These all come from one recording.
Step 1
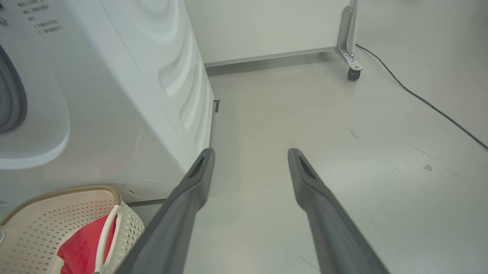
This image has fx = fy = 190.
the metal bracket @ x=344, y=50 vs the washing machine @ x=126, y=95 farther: The metal bracket.
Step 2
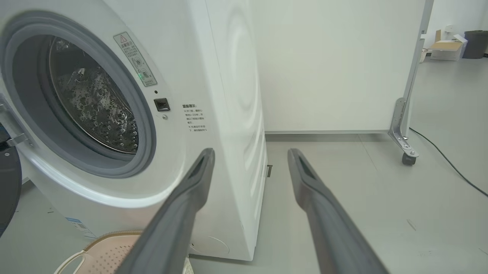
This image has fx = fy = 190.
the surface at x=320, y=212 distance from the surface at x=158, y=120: 28.0 cm.
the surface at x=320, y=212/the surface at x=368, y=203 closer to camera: The surface at x=320, y=212.
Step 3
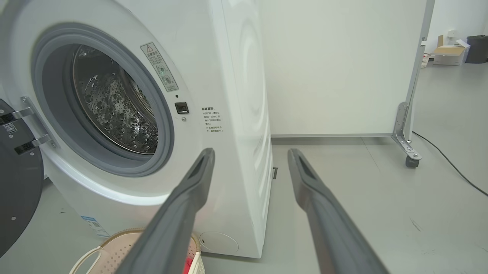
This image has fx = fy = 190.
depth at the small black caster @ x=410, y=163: 67.0 cm.
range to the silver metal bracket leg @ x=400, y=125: 75.2 cm.
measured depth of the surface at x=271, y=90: 80.1 cm.
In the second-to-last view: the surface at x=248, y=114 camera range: 43.0 cm.
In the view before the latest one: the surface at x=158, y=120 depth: 28.9 cm.
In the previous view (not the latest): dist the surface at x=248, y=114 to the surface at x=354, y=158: 55.6 cm.
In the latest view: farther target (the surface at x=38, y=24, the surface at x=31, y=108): The surface at x=31, y=108.
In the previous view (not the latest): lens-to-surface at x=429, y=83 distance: 136.5 cm.
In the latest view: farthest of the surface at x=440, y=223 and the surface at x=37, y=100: The surface at x=440, y=223.
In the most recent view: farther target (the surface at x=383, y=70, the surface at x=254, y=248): The surface at x=383, y=70.
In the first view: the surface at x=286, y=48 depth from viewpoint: 72.8 cm.
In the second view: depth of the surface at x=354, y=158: 74.7 cm.
